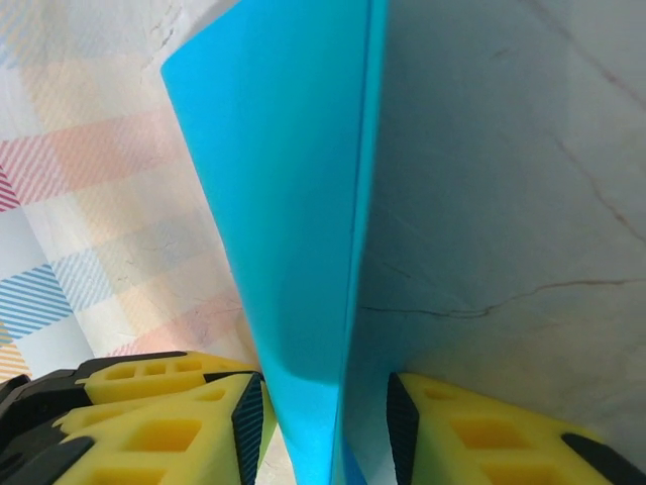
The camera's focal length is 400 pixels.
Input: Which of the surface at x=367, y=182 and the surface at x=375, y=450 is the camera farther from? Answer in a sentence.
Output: The farther one is the surface at x=375, y=450.
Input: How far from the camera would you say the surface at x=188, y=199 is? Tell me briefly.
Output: Maybe 136 mm.
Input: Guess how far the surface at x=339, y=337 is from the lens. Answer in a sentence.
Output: I'd say 95 mm.
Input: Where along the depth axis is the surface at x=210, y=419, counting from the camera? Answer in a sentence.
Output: The camera is 69 mm from the surface at x=210, y=419.
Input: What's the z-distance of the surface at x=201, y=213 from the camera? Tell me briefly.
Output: Maybe 133 mm.
